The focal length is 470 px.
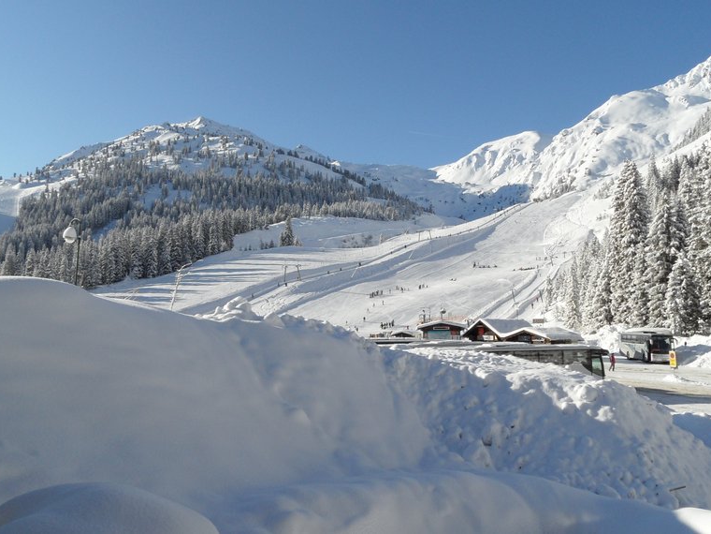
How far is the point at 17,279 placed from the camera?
752cm

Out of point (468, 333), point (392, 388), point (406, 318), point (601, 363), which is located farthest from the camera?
point (406, 318)

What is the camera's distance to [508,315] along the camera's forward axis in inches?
2854

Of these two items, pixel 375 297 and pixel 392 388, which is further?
pixel 375 297

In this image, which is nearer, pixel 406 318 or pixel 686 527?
pixel 686 527

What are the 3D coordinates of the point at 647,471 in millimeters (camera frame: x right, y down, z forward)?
(5640, 3959, 9340)

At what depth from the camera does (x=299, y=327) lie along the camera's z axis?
411 inches

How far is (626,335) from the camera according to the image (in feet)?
128

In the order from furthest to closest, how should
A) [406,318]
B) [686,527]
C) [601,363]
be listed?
[406,318], [601,363], [686,527]

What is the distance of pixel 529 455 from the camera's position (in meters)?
9.58

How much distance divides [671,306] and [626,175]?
46.8ft

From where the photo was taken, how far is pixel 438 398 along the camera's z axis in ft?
35.5

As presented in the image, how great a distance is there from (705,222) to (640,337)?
31.0ft

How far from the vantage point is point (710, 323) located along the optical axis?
37.4 meters

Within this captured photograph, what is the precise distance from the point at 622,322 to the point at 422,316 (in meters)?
26.2

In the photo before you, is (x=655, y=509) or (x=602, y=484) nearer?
(x=655, y=509)

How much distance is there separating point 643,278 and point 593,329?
10867 mm

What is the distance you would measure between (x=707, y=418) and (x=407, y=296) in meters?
65.6

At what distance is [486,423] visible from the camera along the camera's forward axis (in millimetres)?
10176

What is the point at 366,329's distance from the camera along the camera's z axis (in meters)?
58.5

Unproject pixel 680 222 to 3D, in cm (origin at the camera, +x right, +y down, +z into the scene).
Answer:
(2752, -378, 4111)

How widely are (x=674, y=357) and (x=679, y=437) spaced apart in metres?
25.1

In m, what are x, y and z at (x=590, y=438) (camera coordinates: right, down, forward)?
(4.75, 3.48, 9.73)
